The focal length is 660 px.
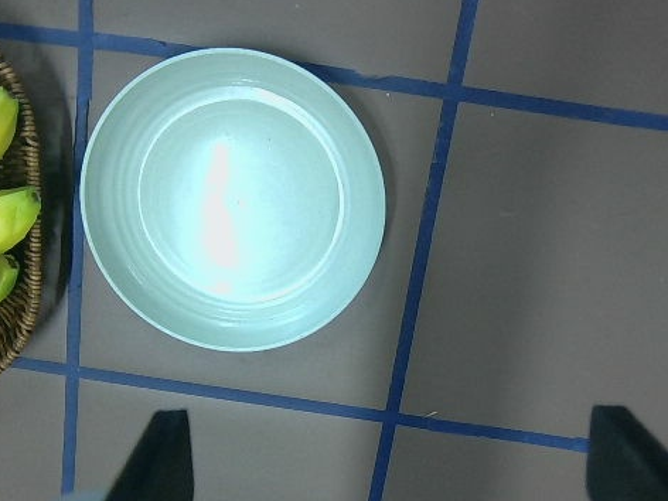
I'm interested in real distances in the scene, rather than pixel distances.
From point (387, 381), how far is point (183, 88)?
247 millimetres

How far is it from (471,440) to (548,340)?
0.314 ft

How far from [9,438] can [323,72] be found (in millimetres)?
365

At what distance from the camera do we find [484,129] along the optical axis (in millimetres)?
432

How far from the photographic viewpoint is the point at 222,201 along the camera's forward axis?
0.446 meters

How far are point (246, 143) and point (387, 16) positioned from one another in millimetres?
120

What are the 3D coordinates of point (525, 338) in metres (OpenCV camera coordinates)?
(0.136, 0.063, 0.468)

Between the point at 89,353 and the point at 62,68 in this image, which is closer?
the point at 62,68

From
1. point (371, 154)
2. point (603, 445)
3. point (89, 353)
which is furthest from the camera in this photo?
point (89, 353)

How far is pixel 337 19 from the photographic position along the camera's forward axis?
1.374 ft

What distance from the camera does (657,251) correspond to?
44.7 centimetres

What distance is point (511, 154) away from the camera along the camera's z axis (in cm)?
43.5

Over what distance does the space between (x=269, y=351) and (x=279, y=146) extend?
0.149m

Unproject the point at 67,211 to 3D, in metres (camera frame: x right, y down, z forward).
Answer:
(-0.185, -0.027, 0.461)

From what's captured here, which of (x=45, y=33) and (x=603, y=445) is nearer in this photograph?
(x=603, y=445)

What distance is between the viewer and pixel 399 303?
466 millimetres

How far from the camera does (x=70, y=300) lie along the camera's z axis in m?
0.477

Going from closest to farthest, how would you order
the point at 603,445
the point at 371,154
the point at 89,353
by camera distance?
the point at 603,445 → the point at 371,154 → the point at 89,353

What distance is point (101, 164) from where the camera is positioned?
42.9cm

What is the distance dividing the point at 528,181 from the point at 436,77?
0.303 feet

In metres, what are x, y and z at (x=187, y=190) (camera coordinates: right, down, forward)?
(-0.098, -0.040, 0.444)

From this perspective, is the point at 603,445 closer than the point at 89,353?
Yes

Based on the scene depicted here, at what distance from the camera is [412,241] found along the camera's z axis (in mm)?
454
